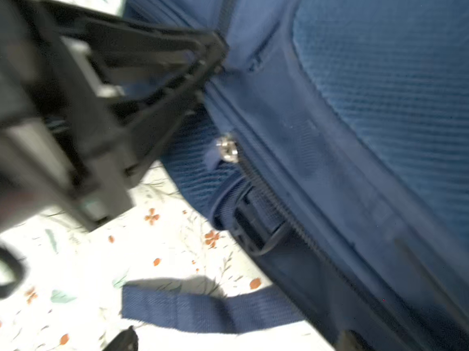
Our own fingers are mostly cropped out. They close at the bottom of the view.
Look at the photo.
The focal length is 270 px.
Q: Report the distance the strap seen at (259, 310) lies ahead of the fingertips along the gripper's heading. Measure in cm.
A: 7.4 cm.
Q: With respect to the gripper, is the strap seen at (259, 310) located on the left or on the right?
A: Right.
